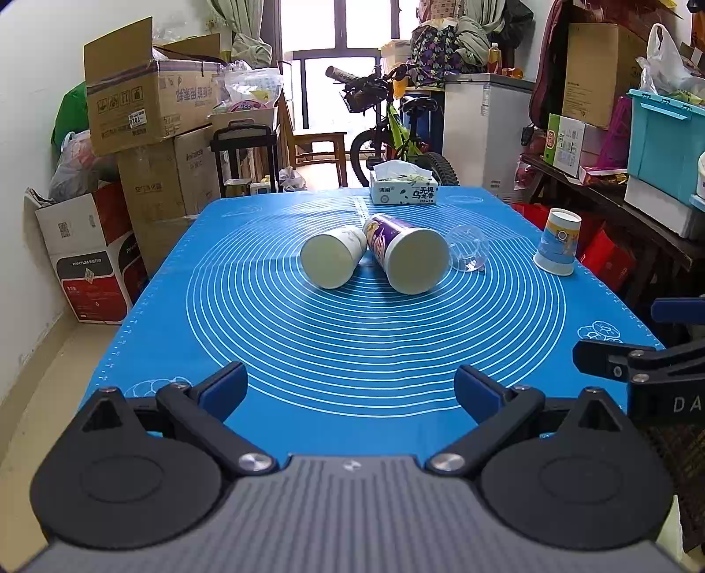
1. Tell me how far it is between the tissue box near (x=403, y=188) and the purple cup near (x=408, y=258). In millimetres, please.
around 326 millimetres
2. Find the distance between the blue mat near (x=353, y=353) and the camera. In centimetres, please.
around 31.6 centimetres
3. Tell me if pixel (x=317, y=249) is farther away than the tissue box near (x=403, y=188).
no
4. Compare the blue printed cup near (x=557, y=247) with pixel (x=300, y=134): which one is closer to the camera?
the blue printed cup near (x=557, y=247)
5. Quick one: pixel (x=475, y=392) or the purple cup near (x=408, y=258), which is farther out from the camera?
the purple cup near (x=408, y=258)
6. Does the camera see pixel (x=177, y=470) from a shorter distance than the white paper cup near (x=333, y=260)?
yes
